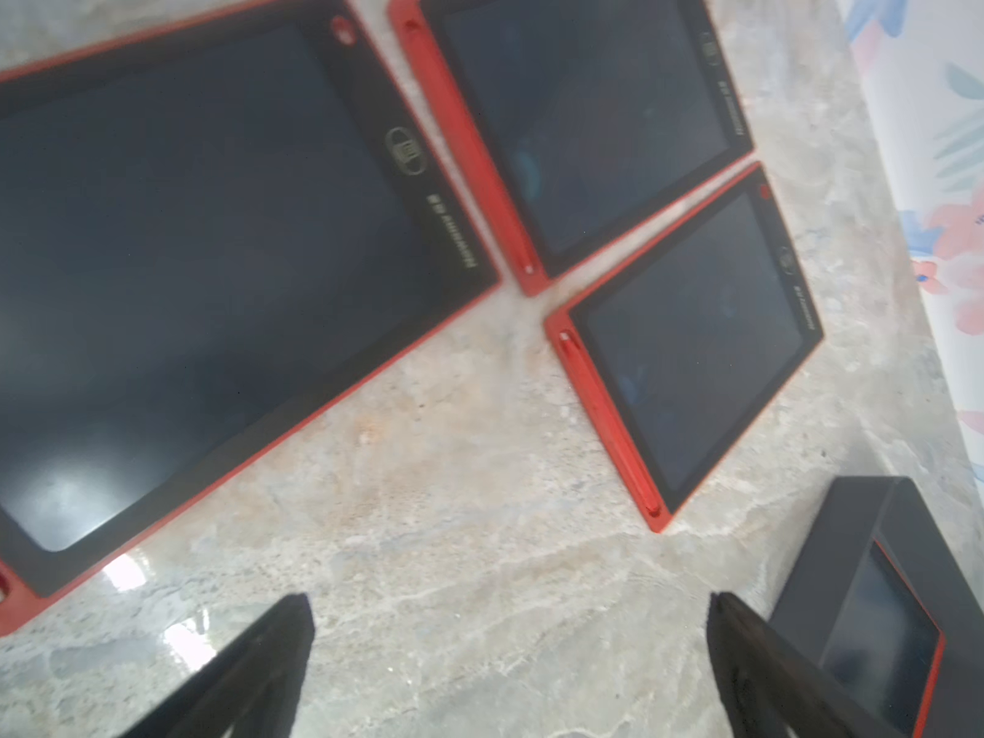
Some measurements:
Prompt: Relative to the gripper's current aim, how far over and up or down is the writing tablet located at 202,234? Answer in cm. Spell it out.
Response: Twelve centimetres left, six centimetres up.

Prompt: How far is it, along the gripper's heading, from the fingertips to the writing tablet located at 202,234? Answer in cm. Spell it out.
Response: Ten centimetres.

